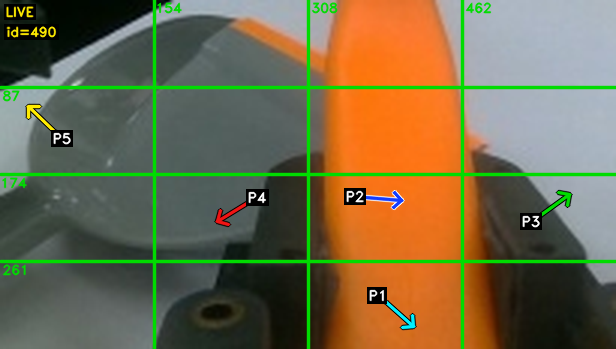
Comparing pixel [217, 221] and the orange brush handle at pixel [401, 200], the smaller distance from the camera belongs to the orange brush handle at pixel [401, 200].
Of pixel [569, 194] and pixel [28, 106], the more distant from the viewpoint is pixel [28, 106].
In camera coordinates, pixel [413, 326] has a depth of 7.6 cm.
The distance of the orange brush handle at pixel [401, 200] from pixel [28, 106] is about 33.4 cm.
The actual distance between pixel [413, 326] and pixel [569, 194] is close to 18.6 cm.
